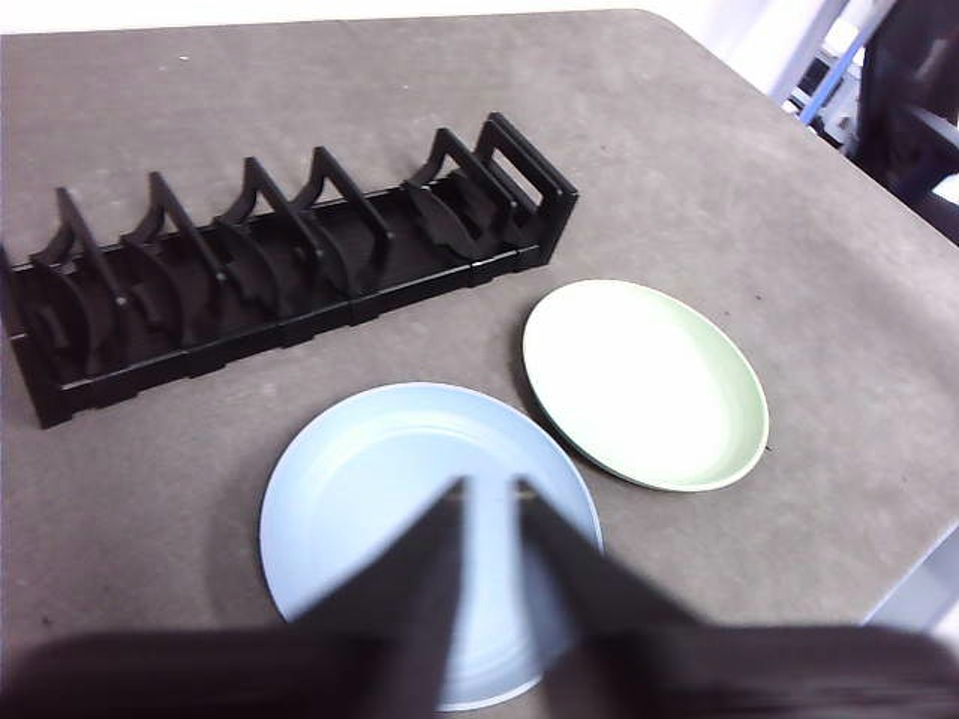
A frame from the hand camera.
Q: State which side of the image the rack @ (155, 307) should be moved toward to align with the gripper.
A. right
B. left
A: A
Q: With fingertips that can travel 100 cm in a straight line, would the gripper fail to reach the plate @ (637, 378)?
A. No
B. Yes
A: A
Q: In the direction the gripper is pointing, would moving 20 cm leave the fingertips short of the rack @ (155, 307)?
A. Yes
B. No
A: A
